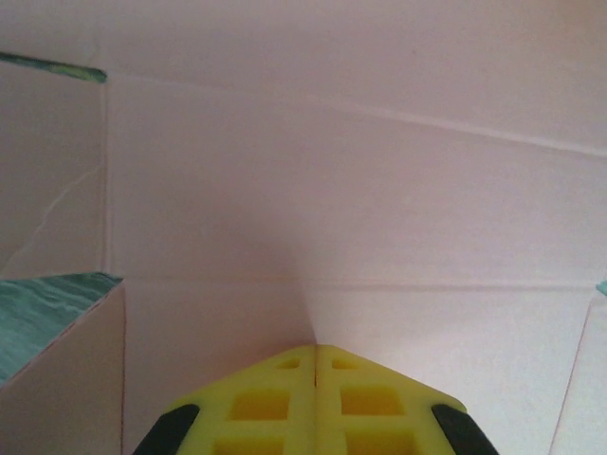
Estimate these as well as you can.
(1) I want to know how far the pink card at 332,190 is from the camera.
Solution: 8.8 cm
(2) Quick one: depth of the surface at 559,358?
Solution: 12.4 cm
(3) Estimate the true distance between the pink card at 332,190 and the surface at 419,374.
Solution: 6.2 cm
